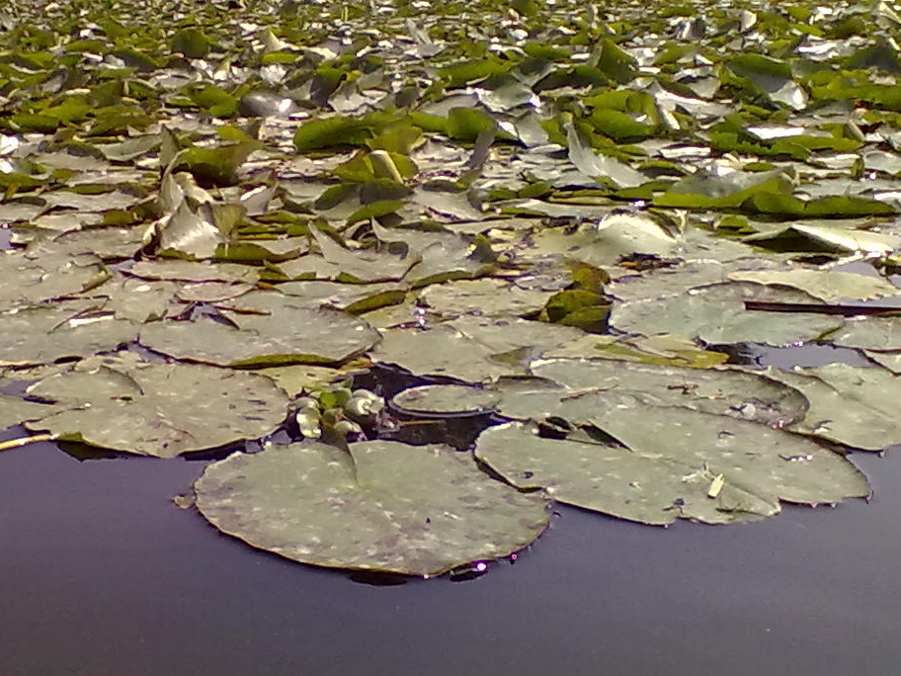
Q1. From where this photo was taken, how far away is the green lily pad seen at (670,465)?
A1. approx. 32.2 inches

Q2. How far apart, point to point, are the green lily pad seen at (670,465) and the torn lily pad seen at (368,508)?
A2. approx. 7.0 inches

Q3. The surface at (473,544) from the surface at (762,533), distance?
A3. approx. 6.4 inches

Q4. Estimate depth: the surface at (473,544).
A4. approx. 31.3 inches

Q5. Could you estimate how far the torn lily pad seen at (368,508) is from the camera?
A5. approx. 31.7 inches

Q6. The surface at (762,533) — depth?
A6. approx. 31.5 inches

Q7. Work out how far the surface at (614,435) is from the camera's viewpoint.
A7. approx. 32.6 inches

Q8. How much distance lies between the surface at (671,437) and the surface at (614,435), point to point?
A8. approx. 1.3 inches

